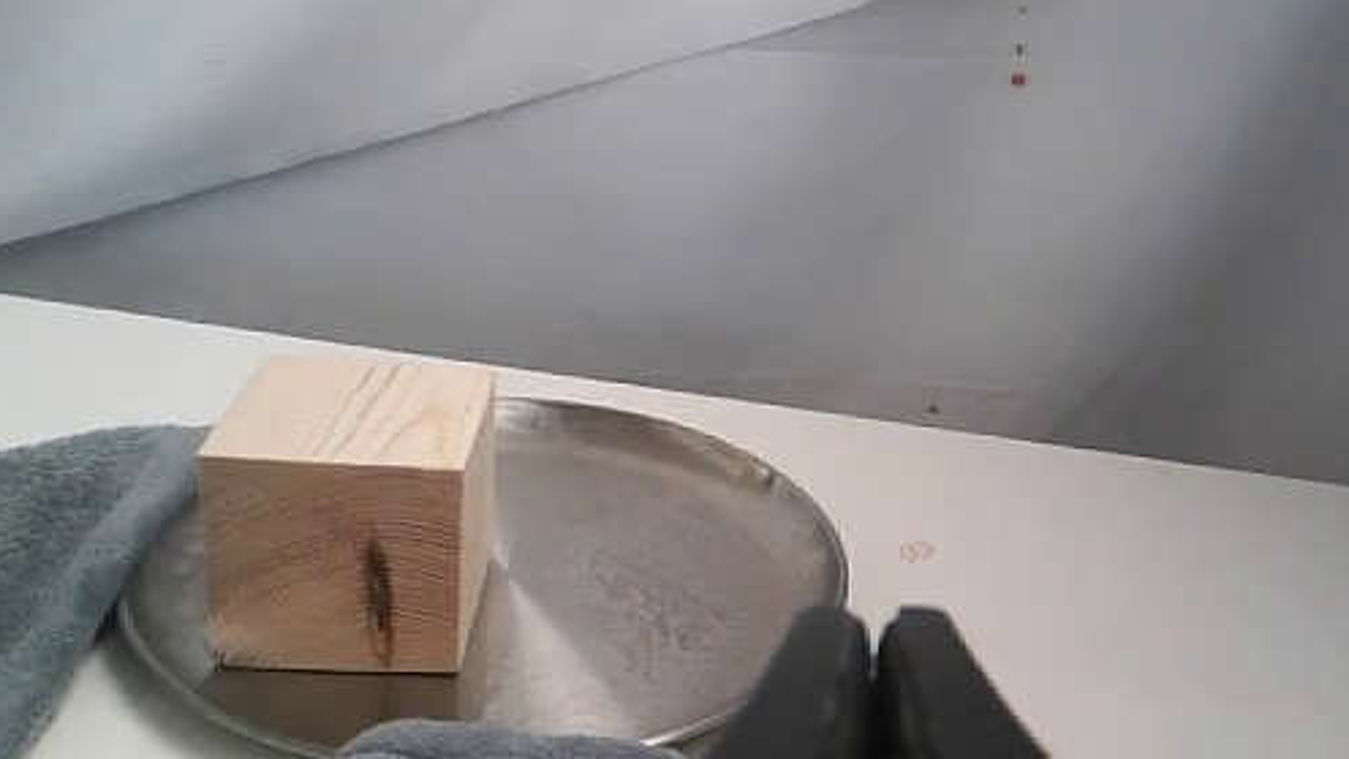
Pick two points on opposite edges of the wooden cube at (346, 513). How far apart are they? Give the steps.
Real span ≈ 11.5 cm
Edges: (346, 357), (346, 667)
Apparent span = 667 - 357 = 310 px
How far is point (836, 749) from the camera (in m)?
0.089
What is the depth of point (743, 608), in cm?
52.7
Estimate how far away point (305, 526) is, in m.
0.437
